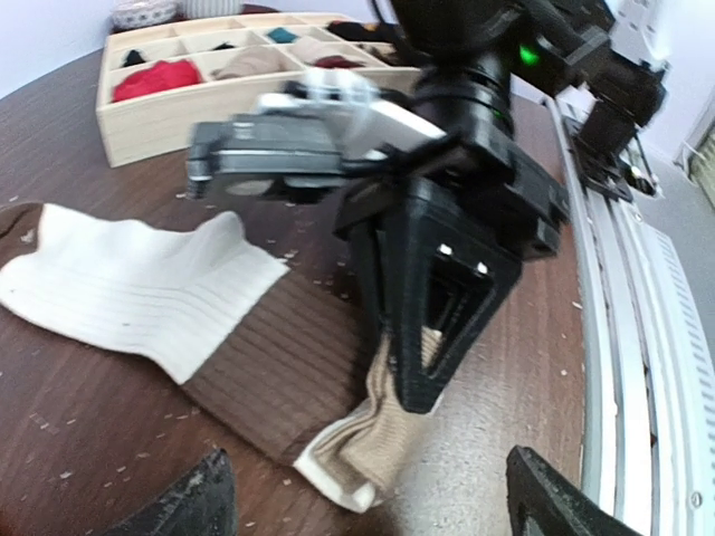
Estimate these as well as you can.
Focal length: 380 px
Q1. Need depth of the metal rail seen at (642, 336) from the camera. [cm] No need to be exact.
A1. 21cm

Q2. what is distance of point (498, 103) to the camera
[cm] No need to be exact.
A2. 16cm

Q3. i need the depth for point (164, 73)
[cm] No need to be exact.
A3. 25cm

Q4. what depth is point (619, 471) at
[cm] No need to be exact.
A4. 15cm

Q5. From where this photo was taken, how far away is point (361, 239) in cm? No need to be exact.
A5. 16cm

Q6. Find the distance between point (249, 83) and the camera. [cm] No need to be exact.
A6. 25cm

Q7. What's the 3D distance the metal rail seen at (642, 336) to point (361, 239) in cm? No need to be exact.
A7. 21cm

